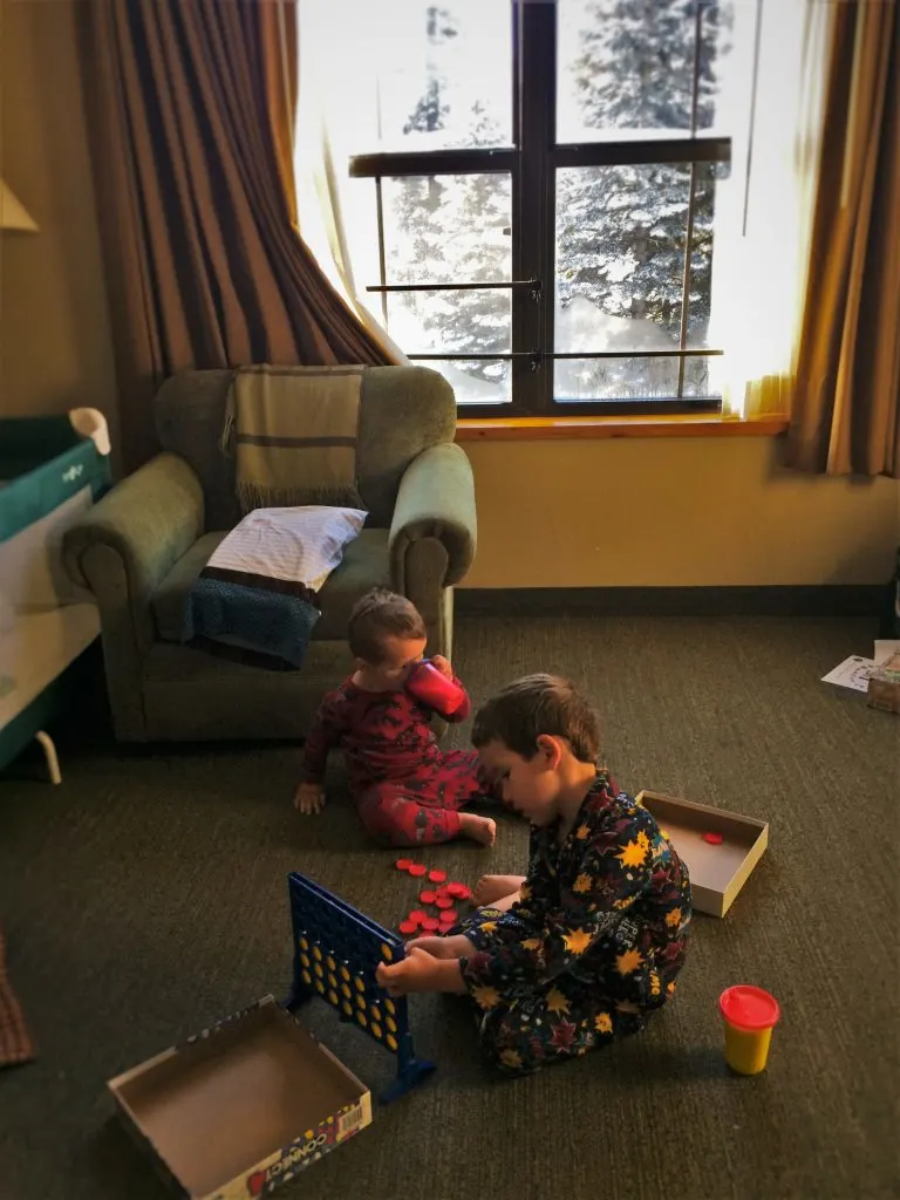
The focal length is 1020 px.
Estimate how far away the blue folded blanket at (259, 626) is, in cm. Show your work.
Edges: (185, 601), (311, 639)
Physical size ≈ 31.2 cm
Size in the image = √((311 − 185)² + (639 − 601)²) = 132 px
Distance from the camera = focal length × physical size ÷ size in the image = 1020 × 31.2 ÷ 132 = 241.1 cm
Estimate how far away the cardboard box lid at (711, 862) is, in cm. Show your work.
Edges: (636, 799), (768, 836)
Physical size ≈ 28.2 cm
Size in the image = √((768 − 636)² + (836 − 799)²) = 137 px
Distance from the camera = focal length × physical size ÷ size in the image = 1020 × 28.2 ÷ 137 = 210.0 cm
